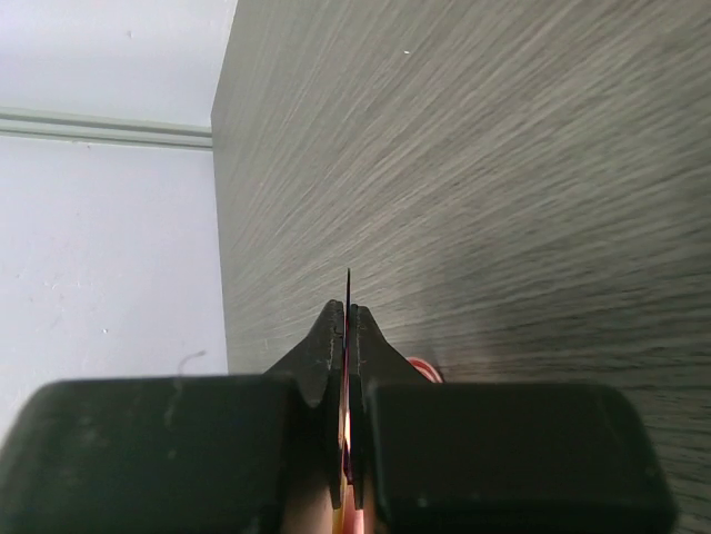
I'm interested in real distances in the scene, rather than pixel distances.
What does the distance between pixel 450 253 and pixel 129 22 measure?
19.70 inches

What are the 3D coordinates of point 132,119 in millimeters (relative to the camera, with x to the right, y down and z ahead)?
(-339, -221, 651)

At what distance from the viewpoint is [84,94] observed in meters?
0.578

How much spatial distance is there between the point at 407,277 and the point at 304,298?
0.131m

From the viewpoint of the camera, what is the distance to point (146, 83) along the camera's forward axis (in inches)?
22.68

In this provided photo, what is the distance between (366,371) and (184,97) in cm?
63.6

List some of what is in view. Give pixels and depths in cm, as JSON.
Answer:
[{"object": "grey tabletop", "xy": [499, 199], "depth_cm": 13.1}]

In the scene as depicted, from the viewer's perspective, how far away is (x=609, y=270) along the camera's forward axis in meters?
0.100

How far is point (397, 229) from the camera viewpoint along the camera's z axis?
0.606 feet

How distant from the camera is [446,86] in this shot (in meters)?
0.152

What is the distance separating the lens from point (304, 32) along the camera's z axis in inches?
10.91

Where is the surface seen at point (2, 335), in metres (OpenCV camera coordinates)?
(-0.462, 0.090, 0.561)

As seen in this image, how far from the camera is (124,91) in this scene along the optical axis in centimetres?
58.6

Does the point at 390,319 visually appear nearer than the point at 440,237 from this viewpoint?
No

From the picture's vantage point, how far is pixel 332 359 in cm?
9.9

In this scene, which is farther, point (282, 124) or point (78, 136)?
point (78, 136)

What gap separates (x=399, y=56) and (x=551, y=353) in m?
0.131

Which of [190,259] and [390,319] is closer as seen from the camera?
[390,319]
